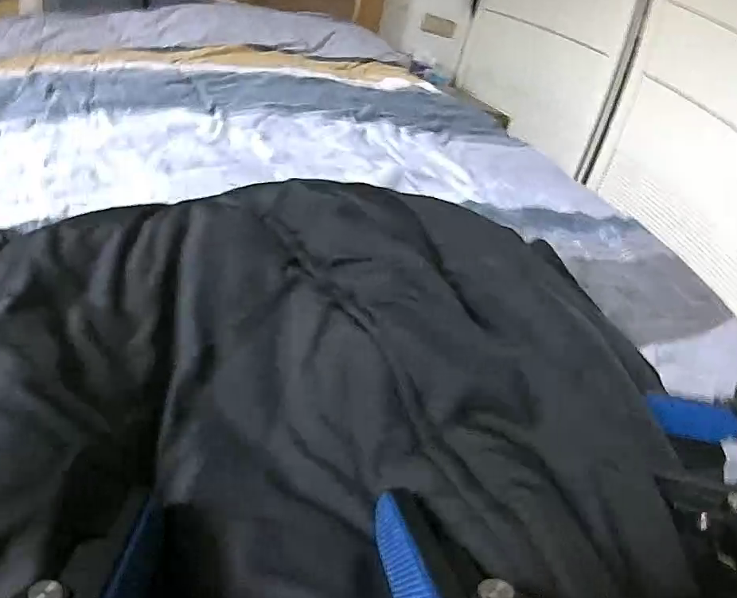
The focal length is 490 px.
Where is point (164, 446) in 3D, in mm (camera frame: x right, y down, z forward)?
(-59, 42, 128)

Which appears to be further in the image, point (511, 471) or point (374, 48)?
point (374, 48)

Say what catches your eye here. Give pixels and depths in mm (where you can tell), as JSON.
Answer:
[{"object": "black padded jacket", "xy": [278, 376], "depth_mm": 156}, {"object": "bed", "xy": [87, 153], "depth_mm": 460}, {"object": "white wardrobe", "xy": [700, 74]}]

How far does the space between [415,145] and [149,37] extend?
32.18 inches

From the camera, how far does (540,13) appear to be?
1.62 meters

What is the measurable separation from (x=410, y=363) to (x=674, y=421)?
12.7cm

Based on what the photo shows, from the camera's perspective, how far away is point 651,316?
497 millimetres

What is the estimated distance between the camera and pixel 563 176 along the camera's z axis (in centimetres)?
87.6

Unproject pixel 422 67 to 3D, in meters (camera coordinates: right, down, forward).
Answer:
(0.255, -0.954, 1.854)

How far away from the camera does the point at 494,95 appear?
193.7 cm

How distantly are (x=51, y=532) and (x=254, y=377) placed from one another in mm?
80

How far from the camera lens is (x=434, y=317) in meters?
0.19

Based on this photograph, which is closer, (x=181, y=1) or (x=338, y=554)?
(x=338, y=554)

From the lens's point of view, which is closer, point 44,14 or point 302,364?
point 302,364

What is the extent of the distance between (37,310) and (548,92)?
6.355 feet

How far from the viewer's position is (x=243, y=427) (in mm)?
138

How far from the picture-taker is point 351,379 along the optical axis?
0.16 metres

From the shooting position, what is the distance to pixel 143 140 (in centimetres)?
51.6
